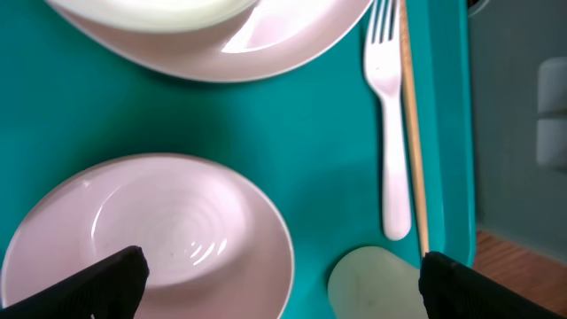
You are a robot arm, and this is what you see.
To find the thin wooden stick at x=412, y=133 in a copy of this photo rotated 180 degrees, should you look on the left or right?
Left
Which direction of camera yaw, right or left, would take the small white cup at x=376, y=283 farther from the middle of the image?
Left
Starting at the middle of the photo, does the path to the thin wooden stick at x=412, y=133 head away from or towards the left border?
Away from
